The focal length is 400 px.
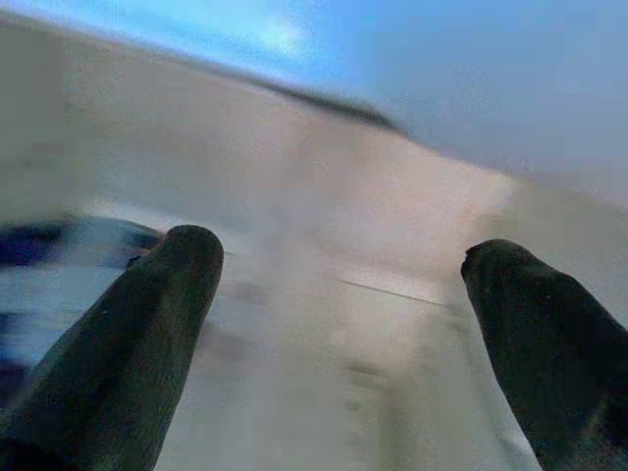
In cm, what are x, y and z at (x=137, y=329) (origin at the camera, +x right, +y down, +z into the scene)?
(-2.8, 1.6, 6.3)

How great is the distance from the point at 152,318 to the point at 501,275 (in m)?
0.071

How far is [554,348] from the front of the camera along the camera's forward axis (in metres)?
0.067

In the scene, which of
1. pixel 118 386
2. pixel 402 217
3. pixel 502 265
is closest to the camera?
pixel 118 386

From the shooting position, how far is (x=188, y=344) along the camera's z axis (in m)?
0.081

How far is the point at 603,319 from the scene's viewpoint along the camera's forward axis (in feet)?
0.214

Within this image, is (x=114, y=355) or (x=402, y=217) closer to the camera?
(x=114, y=355)

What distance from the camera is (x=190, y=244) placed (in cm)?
8.9

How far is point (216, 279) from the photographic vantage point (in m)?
0.100

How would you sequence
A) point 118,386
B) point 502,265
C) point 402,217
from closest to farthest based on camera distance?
point 118,386 < point 502,265 < point 402,217

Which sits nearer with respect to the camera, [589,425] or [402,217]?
[589,425]

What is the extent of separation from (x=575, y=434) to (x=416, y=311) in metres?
0.308

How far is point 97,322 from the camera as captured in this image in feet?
0.206

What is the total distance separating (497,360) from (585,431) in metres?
0.023

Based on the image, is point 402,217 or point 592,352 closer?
point 592,352

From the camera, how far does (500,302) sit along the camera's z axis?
8.5cm

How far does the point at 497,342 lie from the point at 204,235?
71 millimetres

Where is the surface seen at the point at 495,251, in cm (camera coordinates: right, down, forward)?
(4.3, 0.5, 9.1)

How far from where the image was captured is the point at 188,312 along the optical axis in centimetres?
7.9

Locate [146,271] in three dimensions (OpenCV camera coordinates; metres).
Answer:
(-0.031, 0.008, 0.074)

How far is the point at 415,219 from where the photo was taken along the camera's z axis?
0.330 meters
